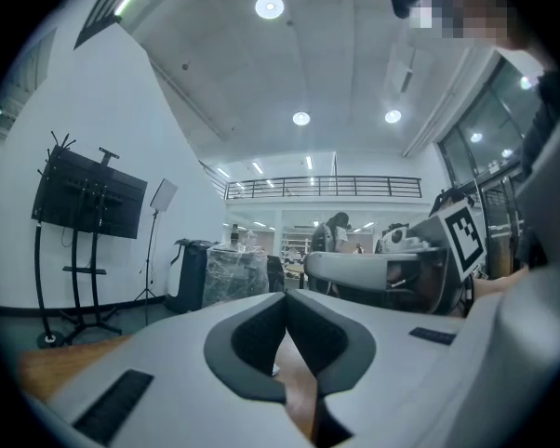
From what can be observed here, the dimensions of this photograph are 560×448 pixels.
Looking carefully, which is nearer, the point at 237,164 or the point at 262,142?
the point at 262,142

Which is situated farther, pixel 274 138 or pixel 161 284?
pixel 274 138

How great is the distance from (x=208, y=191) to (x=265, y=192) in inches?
111.36

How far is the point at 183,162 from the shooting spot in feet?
6.784

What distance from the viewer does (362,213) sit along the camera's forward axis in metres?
4.564

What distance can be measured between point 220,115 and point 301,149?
3580 mm

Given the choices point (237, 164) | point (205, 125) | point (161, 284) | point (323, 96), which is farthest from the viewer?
point (237, 164)

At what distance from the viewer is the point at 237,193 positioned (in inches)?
223.47

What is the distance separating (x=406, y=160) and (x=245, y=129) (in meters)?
6.702

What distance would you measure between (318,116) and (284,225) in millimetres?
4181

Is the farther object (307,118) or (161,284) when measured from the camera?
(307,118)

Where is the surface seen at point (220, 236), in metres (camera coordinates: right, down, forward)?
(-1.471, 0.313, 3.357)

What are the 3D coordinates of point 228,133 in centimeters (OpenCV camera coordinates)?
(-221.5, -385.7, 520.3)

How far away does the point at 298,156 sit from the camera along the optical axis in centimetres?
601.7

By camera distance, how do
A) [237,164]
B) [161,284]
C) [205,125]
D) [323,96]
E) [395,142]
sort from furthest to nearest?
[237,164] → [205,125] → [395,142] → [323,96] → [161,284]

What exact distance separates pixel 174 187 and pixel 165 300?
1.648m

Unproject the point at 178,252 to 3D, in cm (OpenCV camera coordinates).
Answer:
(-143.6, 40.0, 172.7)

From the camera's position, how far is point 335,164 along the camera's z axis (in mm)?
5288

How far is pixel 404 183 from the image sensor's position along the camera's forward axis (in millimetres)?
4025

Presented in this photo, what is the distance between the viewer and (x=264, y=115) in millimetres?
4364

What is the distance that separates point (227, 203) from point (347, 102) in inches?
217.76

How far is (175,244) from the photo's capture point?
5.851ft

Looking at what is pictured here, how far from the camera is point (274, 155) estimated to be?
5.972 m
